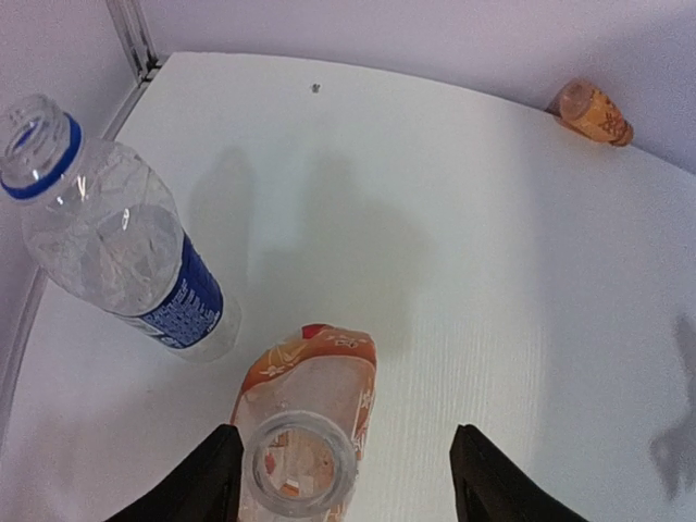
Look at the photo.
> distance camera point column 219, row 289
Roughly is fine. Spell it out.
Twenty-two centimetres.
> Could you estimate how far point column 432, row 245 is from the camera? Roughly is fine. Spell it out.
Thirty-three centimetres.
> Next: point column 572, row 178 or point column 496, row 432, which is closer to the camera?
Point column 496, row 432.
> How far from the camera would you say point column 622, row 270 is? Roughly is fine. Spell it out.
Thirty-three centimetres.
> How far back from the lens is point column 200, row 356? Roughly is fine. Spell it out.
Twenty-four centimetres.
